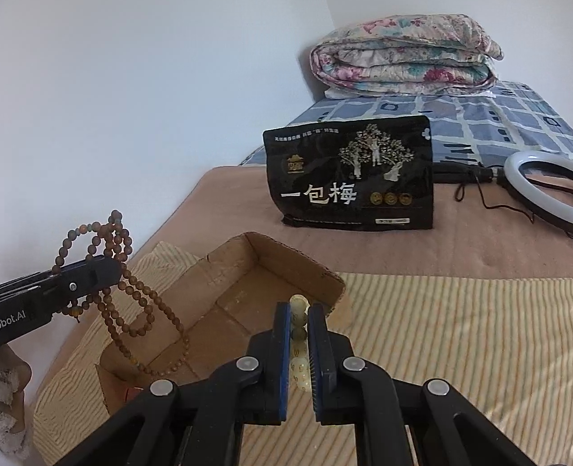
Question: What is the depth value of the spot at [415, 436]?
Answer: The spot at [415, 436] sits about 57 mm away.

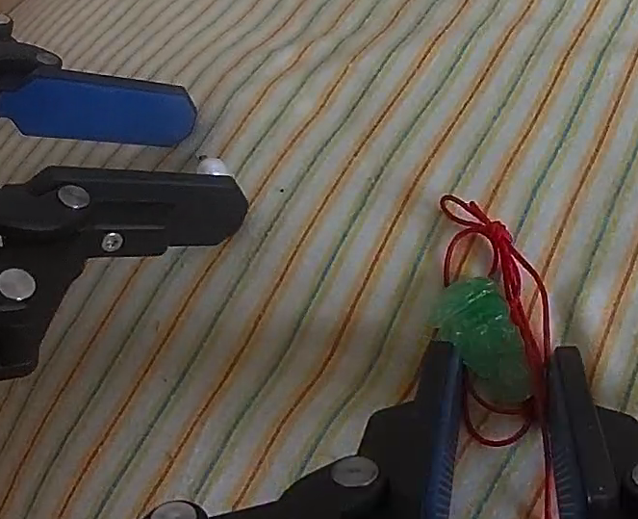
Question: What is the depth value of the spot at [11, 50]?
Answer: The spot at [11, 50] sits about 139 mm away.

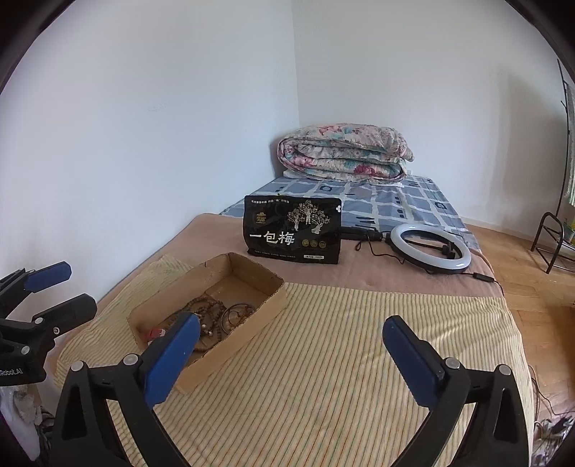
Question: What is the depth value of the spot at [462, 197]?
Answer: The spot at [462, 197] sits about 1292 mm away.

